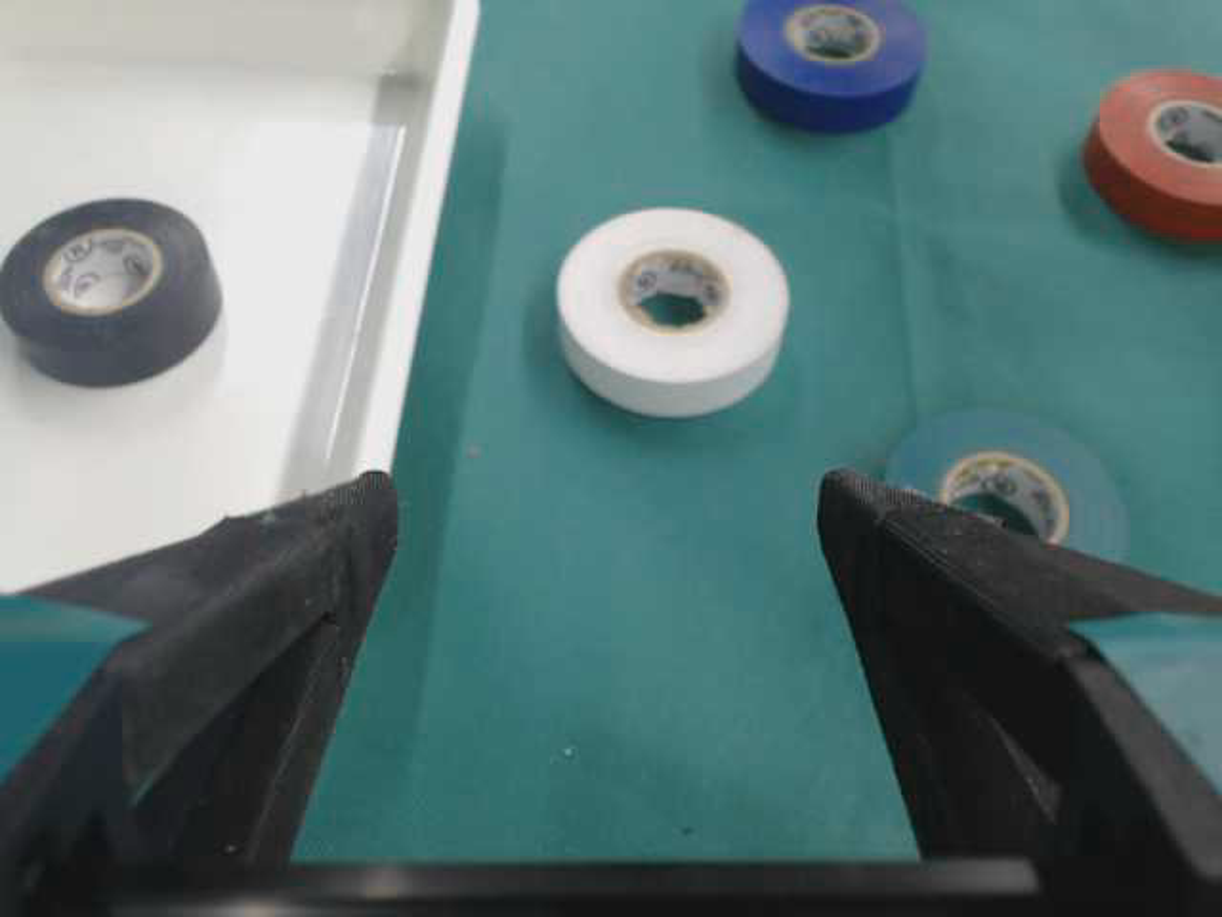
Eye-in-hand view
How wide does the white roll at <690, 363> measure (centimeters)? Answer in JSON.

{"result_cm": 7.4}

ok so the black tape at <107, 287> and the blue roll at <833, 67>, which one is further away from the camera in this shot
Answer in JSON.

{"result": "blue roll"}

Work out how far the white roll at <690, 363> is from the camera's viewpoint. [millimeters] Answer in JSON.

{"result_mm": 384}

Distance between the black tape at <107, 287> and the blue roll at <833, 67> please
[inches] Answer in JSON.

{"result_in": 11.0}

